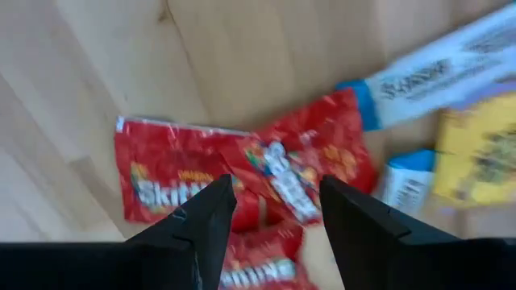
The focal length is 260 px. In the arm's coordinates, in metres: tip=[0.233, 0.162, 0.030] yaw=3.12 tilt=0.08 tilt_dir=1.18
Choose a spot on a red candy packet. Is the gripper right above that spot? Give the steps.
Red candy packet: at (309, 146)
Going straight down, the gripper lands at: (279, 156)
Offset right in the image ≈ 0.015 m
Offset up in the image ≈ 0.005 m
Image right, in the arm's axes = (cos(yaw), sin(yaw)) = (cos(3.12), sin(3.12)) = (-1.000, 0.022)
Image up, in the arm's axes = (-sin(yaw), cos(yaw)) = (-0.022, -1.000)
Move = offset right × image right + offset up × image up = 0.015 × (-1.000, 0.022) + 0.005 × (-0.022, -1.000) = (-0.015, -0.005) m
Target = tip + move = (0.233, 0.162) + (-0.015, -0.005) = (0.218, 0.157) m
Distance to move = √((-0.015)² + (-0.005)²) = 0.016 m
Lined up (within 0.02 m)? 0.016 < 0.02, so yes
